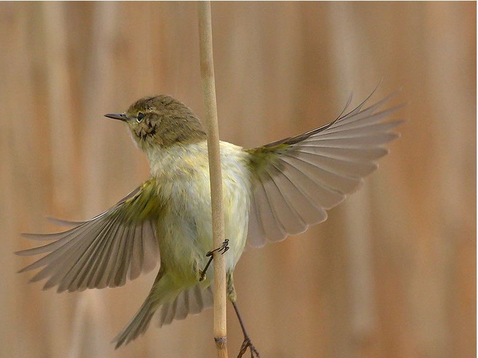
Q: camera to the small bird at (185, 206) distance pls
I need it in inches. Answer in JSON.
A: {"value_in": 9.9}
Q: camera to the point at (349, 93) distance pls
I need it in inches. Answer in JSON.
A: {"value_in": 14.4}
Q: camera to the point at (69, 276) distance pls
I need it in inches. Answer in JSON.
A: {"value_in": 10.3}
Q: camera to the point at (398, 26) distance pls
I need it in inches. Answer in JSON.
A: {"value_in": 14.6}
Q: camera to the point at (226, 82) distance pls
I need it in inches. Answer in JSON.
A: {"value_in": 14.4}
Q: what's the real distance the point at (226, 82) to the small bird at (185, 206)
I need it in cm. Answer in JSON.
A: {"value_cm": 12.5}
